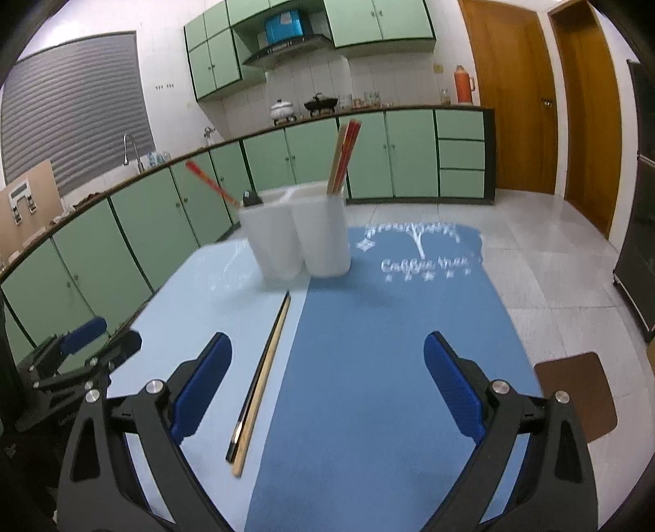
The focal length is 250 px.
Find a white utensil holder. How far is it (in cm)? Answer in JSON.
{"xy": [319, 215], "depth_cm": 30.9}
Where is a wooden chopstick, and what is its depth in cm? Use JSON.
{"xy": [271, 346], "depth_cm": 26.5}
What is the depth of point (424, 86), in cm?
169.4
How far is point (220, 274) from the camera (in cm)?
42.5
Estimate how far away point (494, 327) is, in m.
0.227
